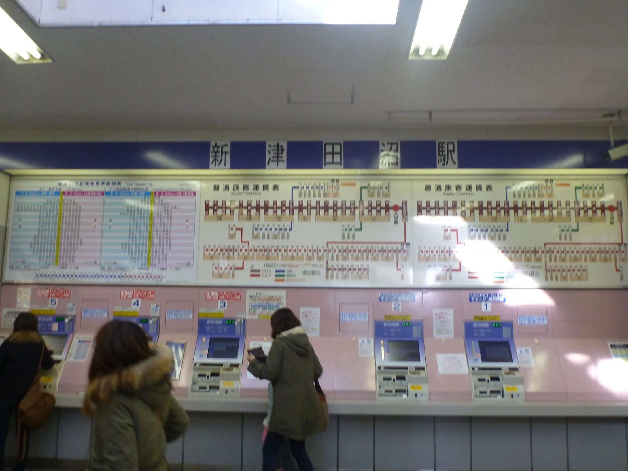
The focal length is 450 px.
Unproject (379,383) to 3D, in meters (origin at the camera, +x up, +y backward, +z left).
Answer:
(-1.16, -3.52, -0.51)

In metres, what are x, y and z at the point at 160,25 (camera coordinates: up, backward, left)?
(1.16, -2.46, 0.84)

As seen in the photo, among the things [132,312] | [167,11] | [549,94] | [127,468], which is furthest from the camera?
[132,312]

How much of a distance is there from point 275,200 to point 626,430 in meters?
3.37

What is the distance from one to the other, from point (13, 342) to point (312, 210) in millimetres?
2494

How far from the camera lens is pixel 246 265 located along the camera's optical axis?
12.8 ft

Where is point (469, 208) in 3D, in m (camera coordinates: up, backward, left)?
(0.24, -3.90, -1.35)

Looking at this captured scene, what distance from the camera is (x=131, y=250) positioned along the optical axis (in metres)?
3.94

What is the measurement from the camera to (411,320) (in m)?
3.77

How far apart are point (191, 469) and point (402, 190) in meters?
2.88

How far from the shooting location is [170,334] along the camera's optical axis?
3.84 metres

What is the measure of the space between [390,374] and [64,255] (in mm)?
2997

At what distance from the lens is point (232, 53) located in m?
2.77

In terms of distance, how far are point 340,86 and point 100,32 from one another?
1542mm

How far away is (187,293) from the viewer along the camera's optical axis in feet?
12.7

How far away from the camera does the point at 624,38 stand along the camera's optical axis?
8.45 ft

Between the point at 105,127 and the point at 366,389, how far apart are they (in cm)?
317

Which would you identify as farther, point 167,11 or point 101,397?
point 167,11

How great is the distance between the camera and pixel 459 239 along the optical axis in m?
3.86

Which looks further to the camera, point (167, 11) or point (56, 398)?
point (56, 398)

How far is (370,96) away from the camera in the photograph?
3.32m

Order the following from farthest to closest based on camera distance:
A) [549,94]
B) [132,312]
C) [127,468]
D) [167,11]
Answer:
[132,312] > [549,94] > [167,11] > [127,468]
